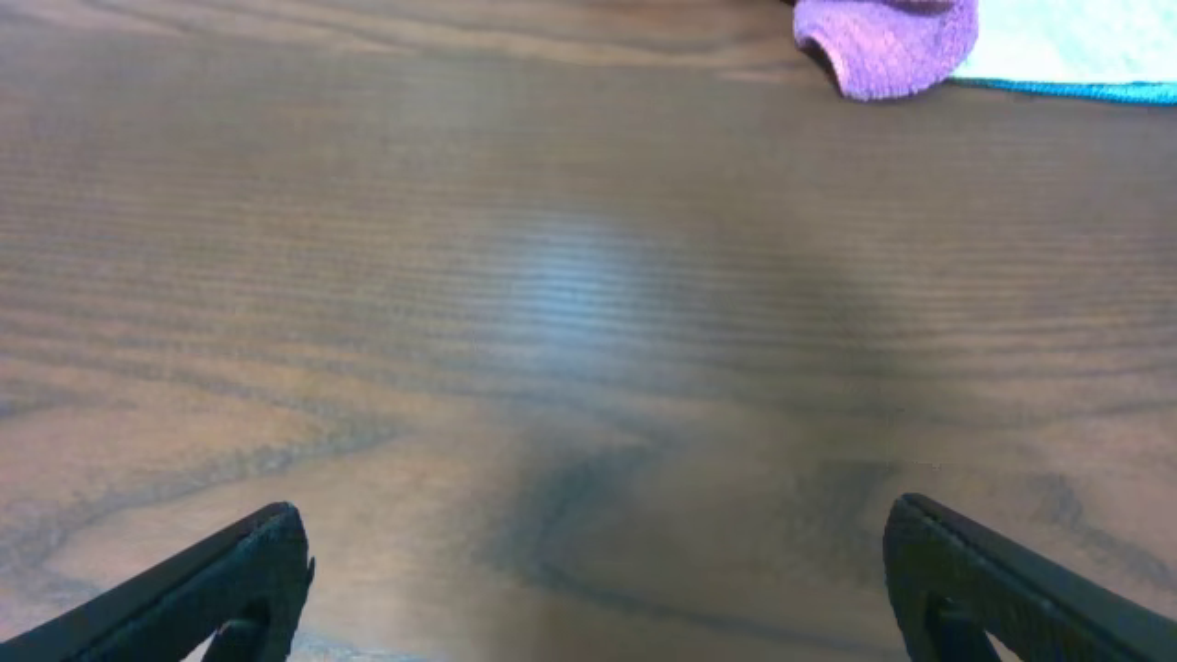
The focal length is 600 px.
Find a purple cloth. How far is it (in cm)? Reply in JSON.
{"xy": [892, 43], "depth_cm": 26.2}
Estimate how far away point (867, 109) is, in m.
0.274
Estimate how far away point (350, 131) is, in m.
0.250
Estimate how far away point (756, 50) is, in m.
0.289
